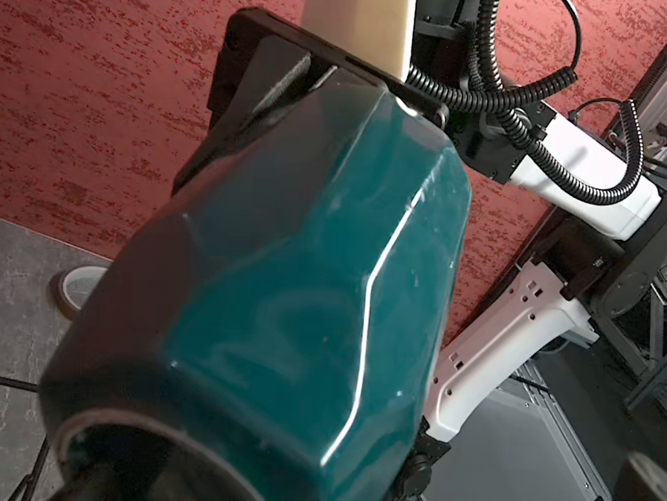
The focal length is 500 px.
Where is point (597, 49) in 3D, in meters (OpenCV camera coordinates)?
(0.385, -0.274, 0.683)

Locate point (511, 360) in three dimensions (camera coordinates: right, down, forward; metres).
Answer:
(0.171, 0.096, 0.478)

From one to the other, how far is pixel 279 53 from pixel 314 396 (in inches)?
5.63

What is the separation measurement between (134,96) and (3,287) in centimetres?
26.0

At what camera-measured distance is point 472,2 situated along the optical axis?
258 mm

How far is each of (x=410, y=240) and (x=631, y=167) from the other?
1.114ft

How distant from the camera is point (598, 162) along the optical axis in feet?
1.197

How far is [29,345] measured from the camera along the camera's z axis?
1.813 feet

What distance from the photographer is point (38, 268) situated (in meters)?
0.631

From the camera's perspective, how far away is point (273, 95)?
0.635 feet

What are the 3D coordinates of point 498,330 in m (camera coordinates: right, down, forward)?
(0.159, 0.070, 0.480)

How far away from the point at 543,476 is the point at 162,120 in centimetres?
78.0

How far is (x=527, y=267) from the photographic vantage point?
486mm

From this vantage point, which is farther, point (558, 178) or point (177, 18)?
point (177, 18)

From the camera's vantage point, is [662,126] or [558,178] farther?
[662,126]

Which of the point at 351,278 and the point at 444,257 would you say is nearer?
the point at 351,278

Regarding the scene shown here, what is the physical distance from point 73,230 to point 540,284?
25.05 inches

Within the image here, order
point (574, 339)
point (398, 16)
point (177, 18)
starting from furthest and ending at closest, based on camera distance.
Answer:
1. point (177, 18)
2. point (574, 339)
3. point (398, 16)

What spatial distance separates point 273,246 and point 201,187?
0.028m

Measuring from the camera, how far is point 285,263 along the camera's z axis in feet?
0.308

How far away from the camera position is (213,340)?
3.32 inches

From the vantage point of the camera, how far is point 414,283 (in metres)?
0.112

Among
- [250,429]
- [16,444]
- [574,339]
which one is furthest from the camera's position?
[574,339]
